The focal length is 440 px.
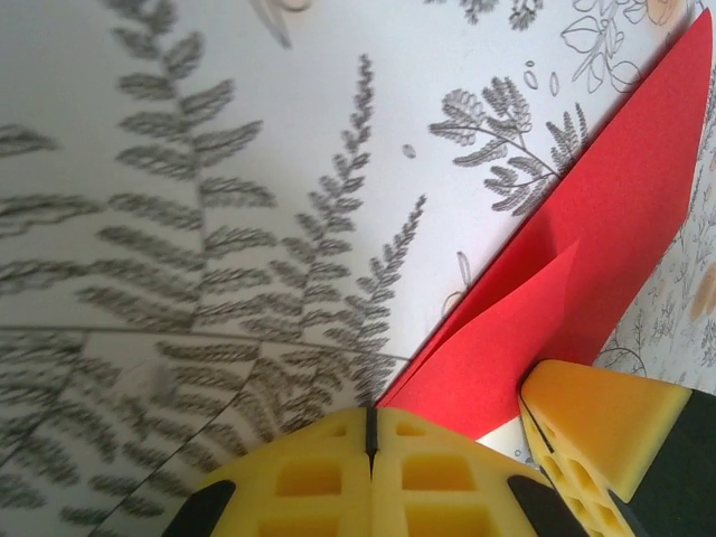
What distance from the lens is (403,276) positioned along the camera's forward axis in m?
0.089

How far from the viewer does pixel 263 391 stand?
7.5 centimetres

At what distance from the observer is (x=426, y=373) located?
10.3 cm

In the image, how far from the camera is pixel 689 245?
22.0 cm

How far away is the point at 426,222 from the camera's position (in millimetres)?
89

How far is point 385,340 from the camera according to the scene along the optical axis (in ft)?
0.299

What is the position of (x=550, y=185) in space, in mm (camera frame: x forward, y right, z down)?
(116, 50, -22)

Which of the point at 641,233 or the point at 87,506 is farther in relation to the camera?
the point at 641,233

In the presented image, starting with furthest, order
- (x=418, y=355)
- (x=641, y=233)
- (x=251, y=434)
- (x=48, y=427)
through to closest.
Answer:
(x=641, y=233) > (x=418, y=355) > (x=251, y=434) > (x=48, y=427)

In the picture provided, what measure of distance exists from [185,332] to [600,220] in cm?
12.7

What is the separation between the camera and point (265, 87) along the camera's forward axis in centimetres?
6.0

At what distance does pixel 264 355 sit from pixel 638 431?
99mm

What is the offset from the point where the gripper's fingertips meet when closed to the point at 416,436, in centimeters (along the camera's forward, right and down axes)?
(-1.7, 0.8, -0.5)

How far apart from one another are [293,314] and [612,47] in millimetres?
111

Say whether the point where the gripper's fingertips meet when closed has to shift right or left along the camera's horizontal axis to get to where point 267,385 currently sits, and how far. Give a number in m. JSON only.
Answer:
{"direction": "left", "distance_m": 0.018}

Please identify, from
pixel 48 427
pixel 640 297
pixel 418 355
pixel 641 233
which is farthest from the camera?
pixel 640 297

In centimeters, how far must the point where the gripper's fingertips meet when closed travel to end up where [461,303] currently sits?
3.6

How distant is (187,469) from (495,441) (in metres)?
0.103

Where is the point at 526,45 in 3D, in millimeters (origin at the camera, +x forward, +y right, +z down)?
(92, 35, -48)

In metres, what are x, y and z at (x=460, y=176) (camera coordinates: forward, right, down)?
(0.091, 0.021, -0.019)

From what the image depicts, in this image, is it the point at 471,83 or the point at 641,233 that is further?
the point at 641,233

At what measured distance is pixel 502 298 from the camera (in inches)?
4.50

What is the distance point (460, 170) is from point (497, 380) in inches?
2.59

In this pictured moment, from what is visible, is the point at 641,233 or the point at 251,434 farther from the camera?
the point at 641,233

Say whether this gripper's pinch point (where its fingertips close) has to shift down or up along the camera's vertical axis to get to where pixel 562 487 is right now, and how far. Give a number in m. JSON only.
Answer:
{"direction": "down", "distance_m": 0.036}

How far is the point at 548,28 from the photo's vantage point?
0.314ft

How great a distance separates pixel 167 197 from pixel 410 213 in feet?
0.148
